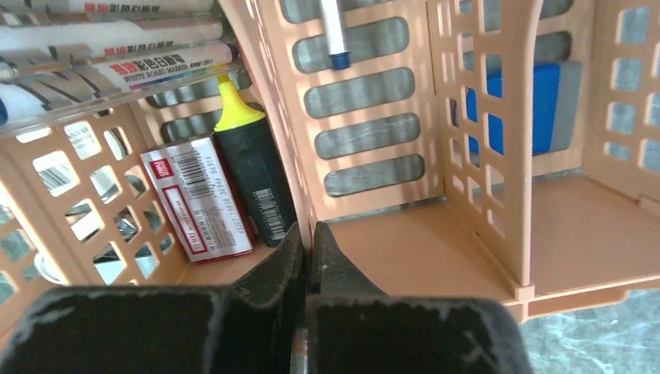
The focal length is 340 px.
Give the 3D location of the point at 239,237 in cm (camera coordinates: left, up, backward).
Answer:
(5.9, -3.1, -22.0)

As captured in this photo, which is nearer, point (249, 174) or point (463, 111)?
point (463, 111)

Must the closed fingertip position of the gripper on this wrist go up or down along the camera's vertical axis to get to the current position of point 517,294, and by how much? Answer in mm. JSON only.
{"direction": "down", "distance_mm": 30}

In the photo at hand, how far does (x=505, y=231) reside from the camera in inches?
6.14

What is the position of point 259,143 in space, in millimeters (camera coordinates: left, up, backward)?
(41, 27, -199)

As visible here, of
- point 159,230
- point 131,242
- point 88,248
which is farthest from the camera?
point 159,230

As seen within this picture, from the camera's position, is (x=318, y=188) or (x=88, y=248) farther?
(x=318, y=188)

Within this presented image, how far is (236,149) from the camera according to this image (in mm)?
200

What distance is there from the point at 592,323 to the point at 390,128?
0.206 metres

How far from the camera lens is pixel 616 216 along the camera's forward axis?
7.08 inches

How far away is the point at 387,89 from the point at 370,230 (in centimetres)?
8.9

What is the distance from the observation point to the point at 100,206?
0.175 metres

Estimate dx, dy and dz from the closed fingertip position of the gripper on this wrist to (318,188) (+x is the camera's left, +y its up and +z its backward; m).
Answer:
(0.001, 0.018, -0.077)

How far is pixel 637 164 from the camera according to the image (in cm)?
18.2

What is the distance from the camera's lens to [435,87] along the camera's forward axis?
7.99 inches

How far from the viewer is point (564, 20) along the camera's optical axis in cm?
18.6

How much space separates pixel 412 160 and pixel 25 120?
0.628 feet

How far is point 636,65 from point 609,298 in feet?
0.393

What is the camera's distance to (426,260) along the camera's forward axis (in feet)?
0.606

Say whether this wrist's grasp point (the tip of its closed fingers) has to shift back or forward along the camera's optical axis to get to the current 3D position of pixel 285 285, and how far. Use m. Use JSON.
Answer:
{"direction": "back", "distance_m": 0.070}

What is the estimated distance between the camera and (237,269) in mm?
213

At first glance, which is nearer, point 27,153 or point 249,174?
point 27,153

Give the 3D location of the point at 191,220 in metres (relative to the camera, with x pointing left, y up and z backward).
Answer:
(0.089, -0.020, -0.216)

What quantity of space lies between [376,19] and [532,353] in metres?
0.262

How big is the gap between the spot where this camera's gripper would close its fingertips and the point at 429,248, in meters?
0.079

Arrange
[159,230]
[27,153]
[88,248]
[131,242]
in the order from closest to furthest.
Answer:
[27,153] → [88,248] → [131,242] → [159,230]

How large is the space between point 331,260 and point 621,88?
19.8 centimetres
